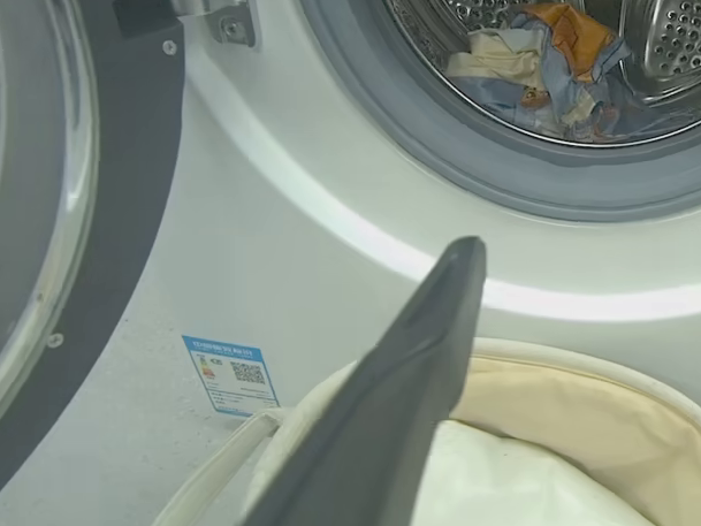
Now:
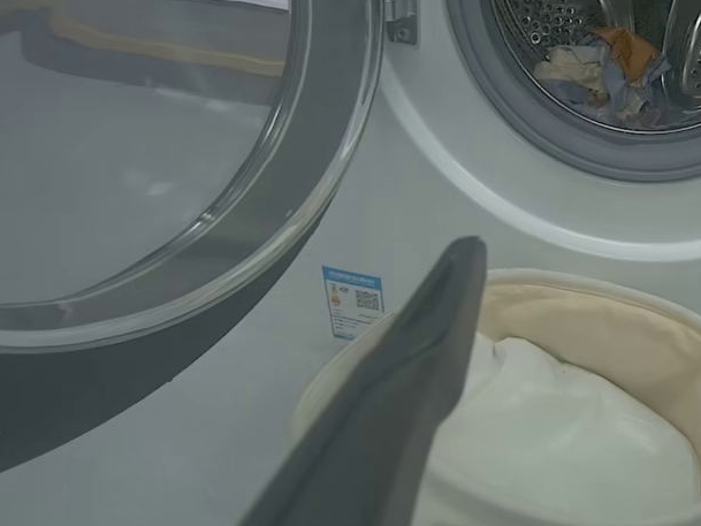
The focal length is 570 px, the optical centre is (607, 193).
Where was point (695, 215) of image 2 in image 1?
[669, 261]
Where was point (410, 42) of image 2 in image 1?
[246, 41]
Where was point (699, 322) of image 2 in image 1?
[675, 400]
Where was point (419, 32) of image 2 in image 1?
[257, 26]
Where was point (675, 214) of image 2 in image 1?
[640, 259]
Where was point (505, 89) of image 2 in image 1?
[396, 104]
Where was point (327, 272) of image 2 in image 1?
[190, 342]
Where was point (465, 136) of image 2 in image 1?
[347, 168]
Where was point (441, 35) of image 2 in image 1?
[289, 27]
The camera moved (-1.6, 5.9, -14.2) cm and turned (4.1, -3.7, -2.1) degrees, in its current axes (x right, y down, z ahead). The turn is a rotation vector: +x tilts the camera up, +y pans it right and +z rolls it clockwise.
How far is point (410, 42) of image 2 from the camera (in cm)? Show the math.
In image 1: (246, 41)
Lens distortion: small
With the camera's turn undone = (246, 41) rotated by (-4.1, 3.7, 2.1) degrees = (306, 77)
Parallax in x = 306 - 410 = -104 px
Pixels from centre = 306 - 607 = -301 px
Depth = (focal length * move right - pixels from centre * move ahead) / parallax = (570 * (-1.6) - (-301) * (-14.2)) / (-104) = (-912 - 4274.2) / (-104) = -5186.2 / (-104) = 49.9 cm
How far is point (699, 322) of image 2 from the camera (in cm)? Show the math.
In image 1: (675, 400)
Lens distortion: small
With the camera's turn undone = (675, 400) rotated by (-4.1, 3.7, 2.1) degrees = (707, 453)
Parallax in y = 453 - 322 = 131 px
Pixels from centre = 453 - 193 = 260 px
Depth = (focal length * move down - pixels from centre * move ahead) / parallax = (570 * 5.9 - 260 * (-14.2)) / 131 = (3363 - (-3692)) / 131 = 7055 / 131 = 53.9 cm
